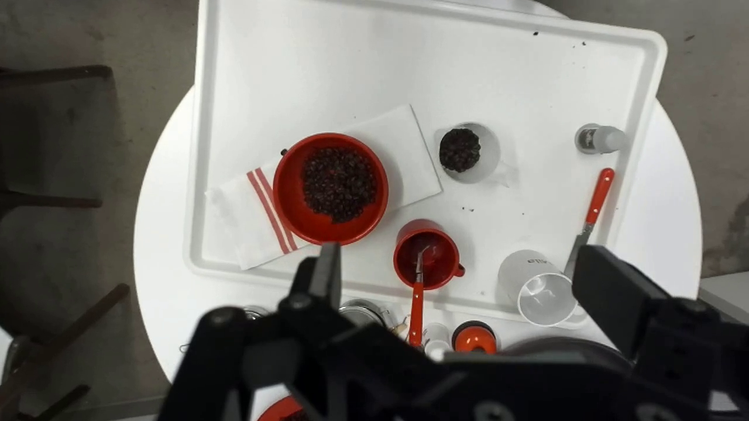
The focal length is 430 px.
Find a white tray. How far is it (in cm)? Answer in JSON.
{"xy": [374, 64], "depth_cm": 62.1}
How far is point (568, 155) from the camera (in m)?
0.637
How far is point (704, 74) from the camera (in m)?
1.349
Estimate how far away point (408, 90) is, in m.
0.627
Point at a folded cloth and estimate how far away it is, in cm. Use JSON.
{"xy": [404, 140], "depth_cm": 63.7}
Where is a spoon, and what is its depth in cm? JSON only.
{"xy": [417, 309], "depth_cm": 54.3}
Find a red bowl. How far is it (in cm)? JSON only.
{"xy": [291, 190], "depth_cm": 63.8}
